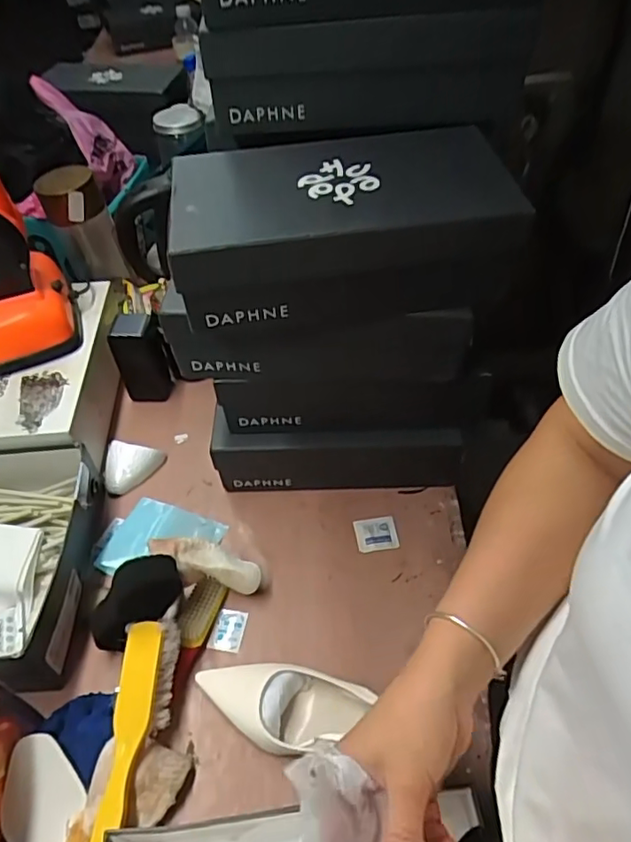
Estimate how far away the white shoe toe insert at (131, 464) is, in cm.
77.7
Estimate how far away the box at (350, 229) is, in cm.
55.1
